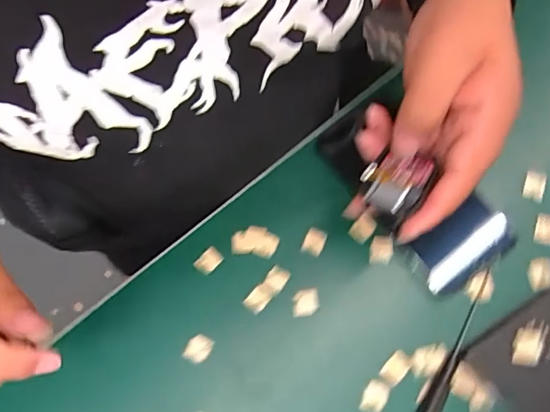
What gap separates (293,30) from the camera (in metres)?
0.293

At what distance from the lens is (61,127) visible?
273 mm

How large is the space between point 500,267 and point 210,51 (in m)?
0.269

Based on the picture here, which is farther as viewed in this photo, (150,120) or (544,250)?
(544,250)

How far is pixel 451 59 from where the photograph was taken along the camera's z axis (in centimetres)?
24.7

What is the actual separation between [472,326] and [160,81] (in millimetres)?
283

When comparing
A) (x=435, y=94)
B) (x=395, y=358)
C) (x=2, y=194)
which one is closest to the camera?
(x=435, y=94)

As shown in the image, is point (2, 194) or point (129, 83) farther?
point (2, 194)

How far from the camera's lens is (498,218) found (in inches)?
14.66

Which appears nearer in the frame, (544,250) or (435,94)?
(435,94)

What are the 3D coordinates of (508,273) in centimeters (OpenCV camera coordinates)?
(18.1, 5.2, 36.4)

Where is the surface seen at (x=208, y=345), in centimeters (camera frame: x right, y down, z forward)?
(-5.2, 10.9, 36.5)

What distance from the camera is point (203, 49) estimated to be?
0.275 meters

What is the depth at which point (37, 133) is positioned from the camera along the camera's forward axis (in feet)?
0.902

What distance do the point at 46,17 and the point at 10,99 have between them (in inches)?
2.22

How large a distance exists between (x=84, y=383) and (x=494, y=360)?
1.141 ft

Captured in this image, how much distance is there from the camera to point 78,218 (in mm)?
479

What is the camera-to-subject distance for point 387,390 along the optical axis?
0.349 meters

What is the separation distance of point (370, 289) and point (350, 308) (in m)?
0.024

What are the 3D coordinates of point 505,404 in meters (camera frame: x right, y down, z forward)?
(0.166, 0.142, 0.337)

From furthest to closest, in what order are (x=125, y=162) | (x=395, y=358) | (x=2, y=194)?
(x=2, y=194) > (x=395, y=358) > (x=125, y=162)

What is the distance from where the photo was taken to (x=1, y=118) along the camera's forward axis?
10.26 inches

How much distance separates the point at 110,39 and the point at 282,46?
109mm
